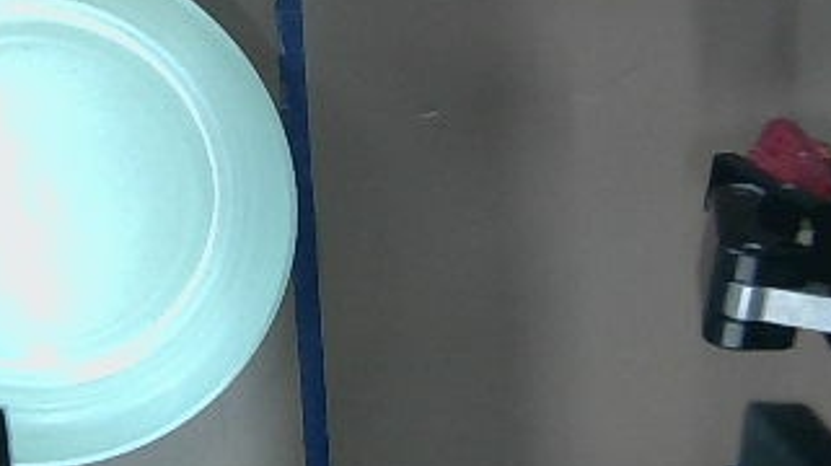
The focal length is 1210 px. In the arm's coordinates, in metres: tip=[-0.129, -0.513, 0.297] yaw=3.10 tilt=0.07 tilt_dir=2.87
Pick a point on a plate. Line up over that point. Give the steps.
Plate: pixel (19, 203)
Spot straight below the gripper: (282, 75)
Error right in the image ≈ -0.098 m
Error up in the image ≈ -0.044 m
Image right, in the arm's axes = (cos(yaw), sin(yaw)) = (cos(3.10), sin(3.10)) = (-0.999, 0.042)
Image up, in the arm's axes = (-sin(yaw), cos(yaw)) = (-0.042, -0.999)
Move = error right * image right + error up * image up = -0.098 * (-0.999, 0.042) + (-0.044) * (-0.042, -0.999) = (0.100, 0.040) m
New position = tip + move = (-0.129, -0.513) + (0.100, 0.040) = (-0.029, -0.473) m
Distance to move = sqrt(0.100^2 + 0.040^2) = 0.108 m
Lined up before moving (within 0.02 m)? 0.108 >= 0.02, so no
